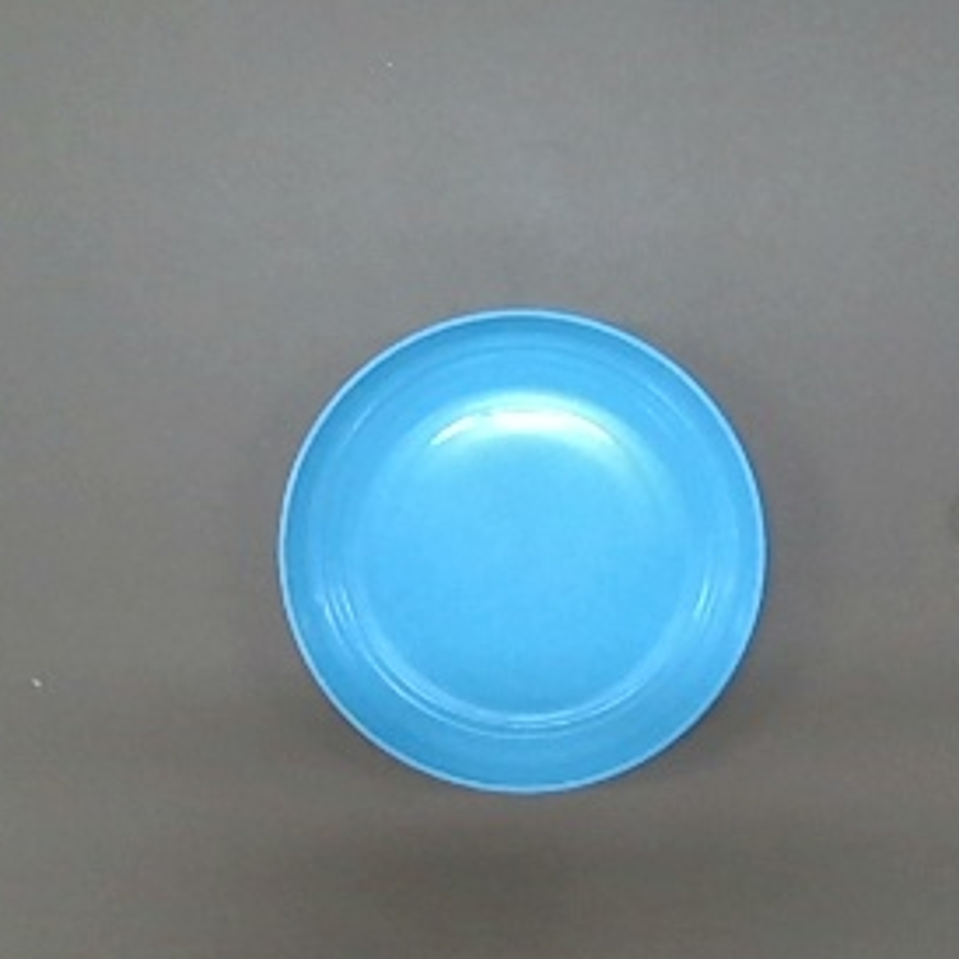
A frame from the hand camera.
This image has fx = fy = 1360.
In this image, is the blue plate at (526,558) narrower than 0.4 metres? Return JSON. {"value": true}
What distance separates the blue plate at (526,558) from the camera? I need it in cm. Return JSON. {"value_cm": 57.0}
